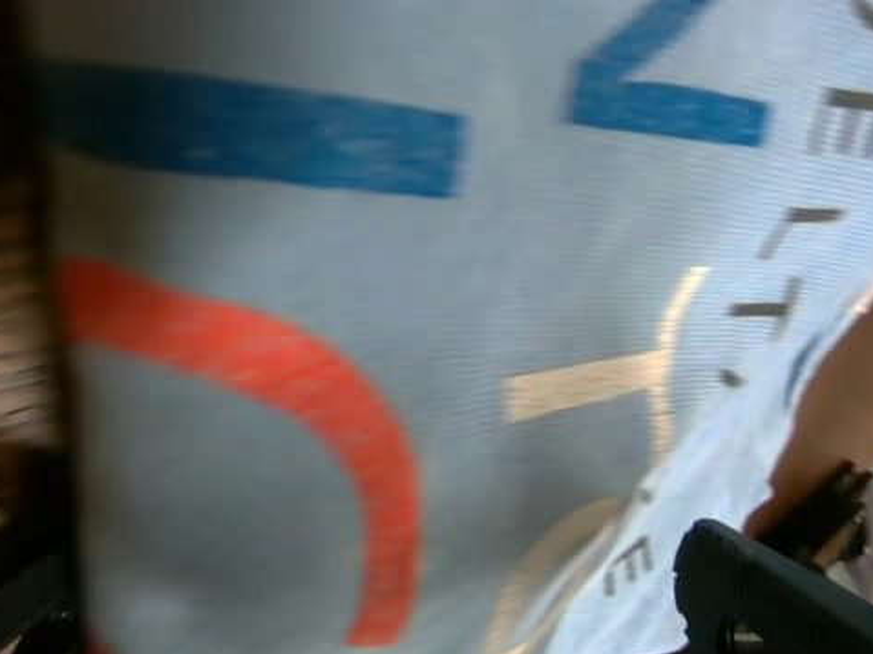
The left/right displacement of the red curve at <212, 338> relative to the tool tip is 2.5 centimeters left.
